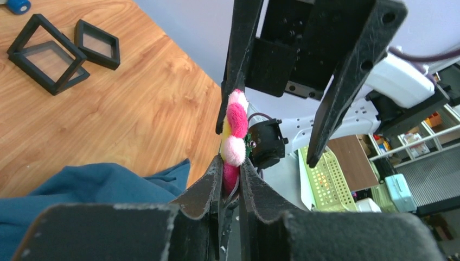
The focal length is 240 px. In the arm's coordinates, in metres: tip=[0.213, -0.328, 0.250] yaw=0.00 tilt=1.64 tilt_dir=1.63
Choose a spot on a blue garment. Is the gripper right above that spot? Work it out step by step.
Blue garment: pixel (102, 182)
Going straight down, the gripper lands at: (87, 248)
Gap right in the image ≈ -0.034 m (as if seen from straight overhead; perspective puts the point's pixel right of the landing spot)
Gap up in the image ≈ 0.036 m
Image right, in the arm's axes = (cos(yaw), sin(yaw)) = (cos(0.00), sin(0.00)) = (1.000, 0.000)
Image up, in the arm's axes = (-sin(yaw), cos(yaw)) = (0.000, 1.000)
Move = gap right × image right + gap up × image up = -0.034 × (1.000, 0.000) + 0.036 × (0.000, 1.000) = (-0.034, 0.036) m
New position = tip + move = (0.213, -0.328) + (-0.034, 0.036) = (0.179, -0.292) m
Length of the move = √((-0.034)² + 0.036²) = 0.050 m
Lined up (within 0.02 m)? 0.050 ≥ 0.02, so no
